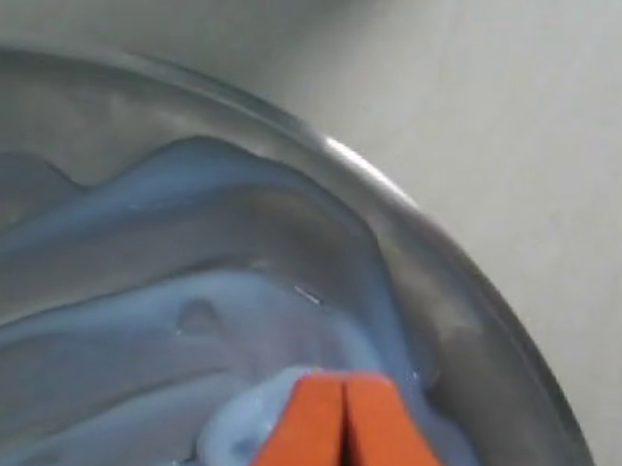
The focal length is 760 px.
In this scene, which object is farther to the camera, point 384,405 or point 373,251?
point 373,251

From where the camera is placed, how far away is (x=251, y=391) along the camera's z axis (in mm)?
166

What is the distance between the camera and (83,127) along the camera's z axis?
0.533 feet

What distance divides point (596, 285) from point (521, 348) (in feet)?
0.081

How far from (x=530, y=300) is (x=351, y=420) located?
0.272 ft

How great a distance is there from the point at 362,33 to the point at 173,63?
0.137 feet

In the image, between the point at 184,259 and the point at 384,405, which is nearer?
the point at 384,405

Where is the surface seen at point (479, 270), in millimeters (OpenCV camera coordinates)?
(36, 8, 163)

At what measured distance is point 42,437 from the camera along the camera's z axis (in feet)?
0.540

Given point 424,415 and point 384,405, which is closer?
point 384,405

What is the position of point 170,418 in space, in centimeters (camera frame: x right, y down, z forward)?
(-3.0, 4.0, 16.5)

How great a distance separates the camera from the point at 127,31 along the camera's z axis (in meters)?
0.168

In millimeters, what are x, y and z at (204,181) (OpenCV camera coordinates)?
(-23, -11, 164)

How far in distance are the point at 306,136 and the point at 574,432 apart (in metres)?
0.085

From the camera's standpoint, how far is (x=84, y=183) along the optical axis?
0.164 m

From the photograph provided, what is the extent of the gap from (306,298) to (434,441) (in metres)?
0.042

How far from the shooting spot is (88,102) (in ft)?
0.526

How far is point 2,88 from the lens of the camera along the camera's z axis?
0.159 meters

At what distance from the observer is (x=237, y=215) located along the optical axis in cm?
16.5

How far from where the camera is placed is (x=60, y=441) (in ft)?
0.540

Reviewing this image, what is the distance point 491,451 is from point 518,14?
97mm
